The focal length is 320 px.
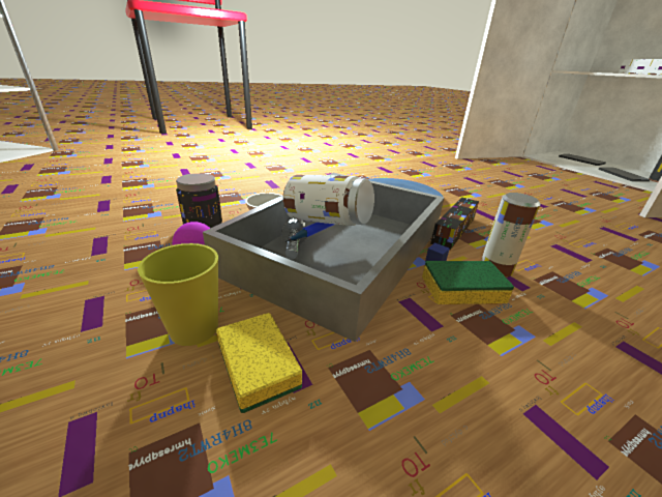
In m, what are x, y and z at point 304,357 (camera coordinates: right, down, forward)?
(-0.031, 0.127, 0.376)

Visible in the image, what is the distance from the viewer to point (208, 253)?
38.7 cm

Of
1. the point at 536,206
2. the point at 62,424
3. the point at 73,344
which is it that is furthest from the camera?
the point at 536,206

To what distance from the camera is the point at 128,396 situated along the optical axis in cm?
32.4

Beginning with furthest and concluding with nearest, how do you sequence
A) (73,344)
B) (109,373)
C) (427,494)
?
1. (73,344)
2. (109,373)
3. (427,494)

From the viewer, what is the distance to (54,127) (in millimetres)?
1387

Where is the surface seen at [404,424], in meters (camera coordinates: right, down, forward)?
(0.072, 0.170, 0.312)

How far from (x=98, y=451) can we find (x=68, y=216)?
56.5cm

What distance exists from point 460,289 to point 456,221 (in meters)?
0.21

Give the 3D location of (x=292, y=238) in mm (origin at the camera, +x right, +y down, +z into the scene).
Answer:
(-65, -16, 539)

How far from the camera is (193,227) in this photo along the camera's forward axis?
50.6 centimetres

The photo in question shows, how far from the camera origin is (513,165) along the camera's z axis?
1.20 m

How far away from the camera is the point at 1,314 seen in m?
0.41

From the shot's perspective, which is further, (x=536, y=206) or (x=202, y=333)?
(x=536, y=206)

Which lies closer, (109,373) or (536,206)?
(109,373)

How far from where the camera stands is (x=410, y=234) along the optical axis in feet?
1.63

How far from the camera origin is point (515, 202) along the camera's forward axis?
1.570ft

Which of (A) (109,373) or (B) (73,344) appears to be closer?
(A) (109,373)

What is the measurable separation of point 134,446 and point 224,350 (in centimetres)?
10.7

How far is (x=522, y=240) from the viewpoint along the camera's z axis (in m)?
0.50

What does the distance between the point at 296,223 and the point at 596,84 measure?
1.42 metres

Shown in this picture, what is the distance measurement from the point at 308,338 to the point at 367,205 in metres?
0.23

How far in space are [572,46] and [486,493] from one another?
1.47m
